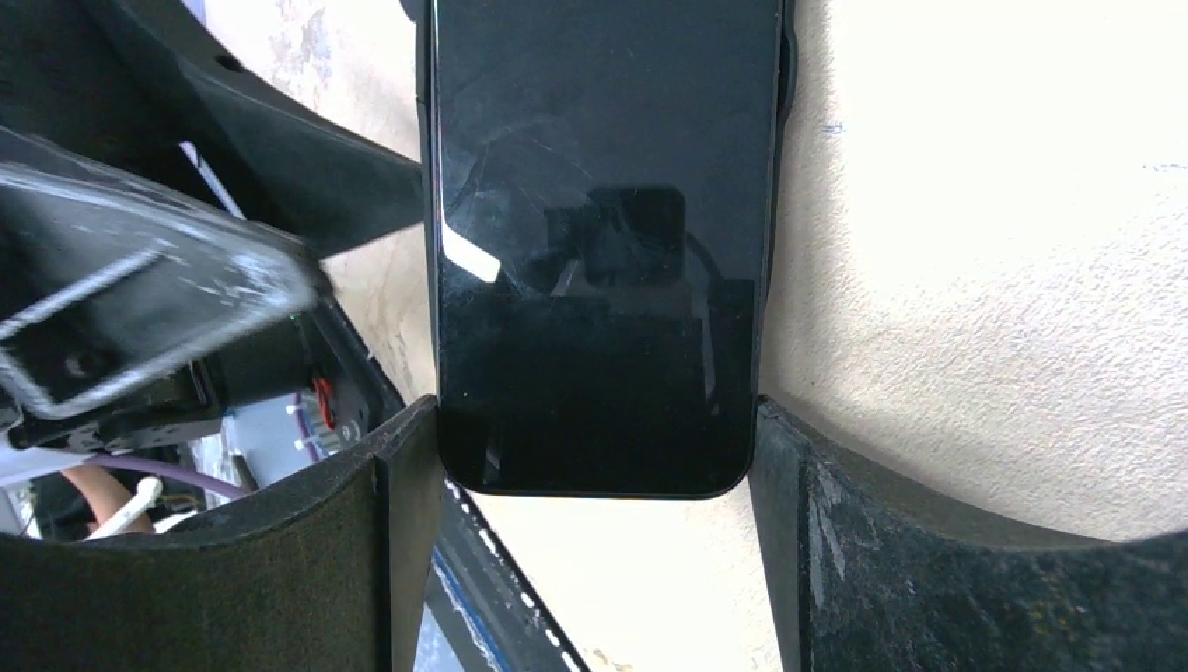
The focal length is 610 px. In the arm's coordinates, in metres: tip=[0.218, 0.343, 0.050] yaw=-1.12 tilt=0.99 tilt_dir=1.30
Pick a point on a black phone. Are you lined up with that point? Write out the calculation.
Black phone: pixel (600, 101)
Going straight down, the gripper lands at: (598, 408)
Error right in the picture: about 0.006 m
Error up in the picture: about 0.069 m
Picture right, in the arm's axes = (cos(yaw), sin(yaw)) = (cos(-1.12), sin(-1.12)) = (0.436, -0.900)
Picture up, in the arm's axes = (-sin(yaw), cos(yaw)) = (0.900, 0.436)
Move = error right * picture right + error up * picture up = 0.006 * (0.436, -0.900) + 0.069 * (0.900, 0.436) = (0.065, 0.025) m
New position = tip + move = (0.218, 0.343) + (0.065, 0.025) = (0.283, 0.368) m
Length of the move = sqrt(0.065^2 + 0.025^2) = 0.070 m
Lined up (within 0.02 m)? 0.070 >= 0.02, so no
